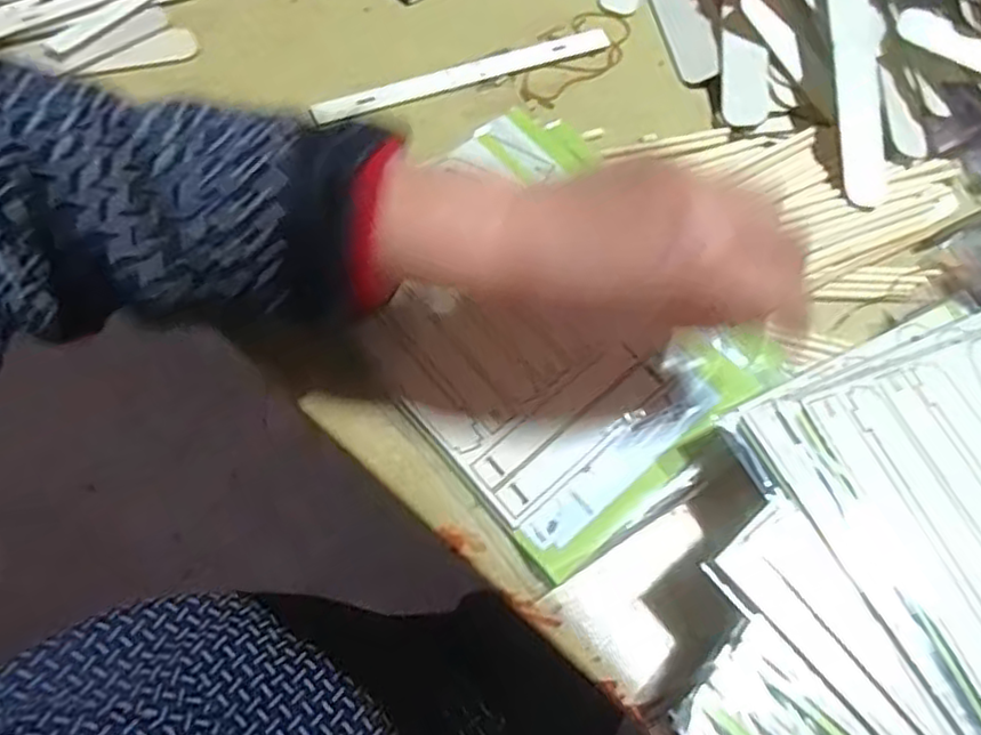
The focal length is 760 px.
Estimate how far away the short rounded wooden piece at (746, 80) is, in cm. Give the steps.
Endpoints: (741, 36), (741, 128)
Physical size ≈ 5.8 cm
Size in pixels = 128 - 36 = 92 px
Distance = focal length × physical size / size in pixels = 760 × 5.8 / 92 = 47.9 cm
